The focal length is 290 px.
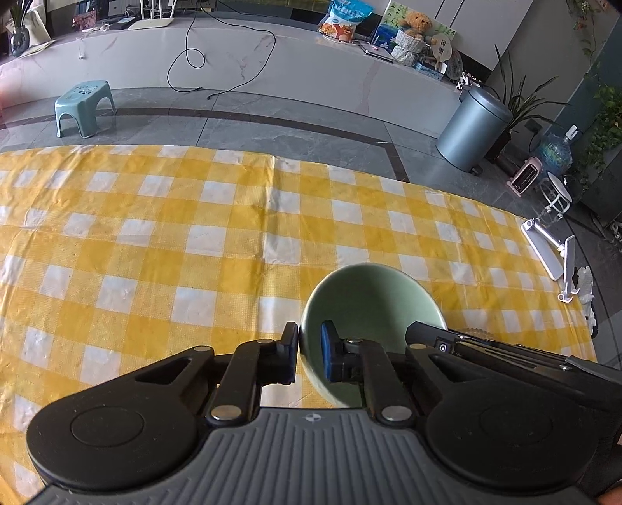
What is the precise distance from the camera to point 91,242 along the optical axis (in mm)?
192

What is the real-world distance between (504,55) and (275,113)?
1.393 metres

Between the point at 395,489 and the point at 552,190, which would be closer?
the point at 395,489

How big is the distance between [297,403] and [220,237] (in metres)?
0.142

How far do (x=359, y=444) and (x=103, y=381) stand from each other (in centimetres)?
18.2

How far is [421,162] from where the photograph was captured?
118.9 cm

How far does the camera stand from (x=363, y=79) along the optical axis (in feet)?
3.647

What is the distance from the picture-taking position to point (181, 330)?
182 mm

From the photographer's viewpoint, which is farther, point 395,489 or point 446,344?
point 446,344

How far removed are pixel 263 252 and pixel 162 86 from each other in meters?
1.269

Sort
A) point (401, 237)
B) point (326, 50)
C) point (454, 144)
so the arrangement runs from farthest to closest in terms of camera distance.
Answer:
point (454, 144), point (326, 50), point (401, 237)

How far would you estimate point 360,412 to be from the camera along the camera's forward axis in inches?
2.40

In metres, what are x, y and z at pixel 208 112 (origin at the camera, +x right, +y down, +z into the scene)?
(-0.413, -0.585, 0.998)

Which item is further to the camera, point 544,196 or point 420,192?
point 544,196

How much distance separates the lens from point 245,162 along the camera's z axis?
0.287 m

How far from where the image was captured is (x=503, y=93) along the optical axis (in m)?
1.247

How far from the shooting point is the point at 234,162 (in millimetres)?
282

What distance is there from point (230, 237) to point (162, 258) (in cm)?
5.8

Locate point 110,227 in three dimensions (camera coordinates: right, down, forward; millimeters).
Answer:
(-173, -27, 205)

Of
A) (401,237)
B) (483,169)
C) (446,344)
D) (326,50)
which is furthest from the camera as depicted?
(483,169)

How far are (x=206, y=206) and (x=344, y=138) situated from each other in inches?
39.71

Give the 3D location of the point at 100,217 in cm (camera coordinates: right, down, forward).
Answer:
(-18.9, -3.7, 20.7)

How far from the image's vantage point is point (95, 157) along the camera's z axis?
240 mm
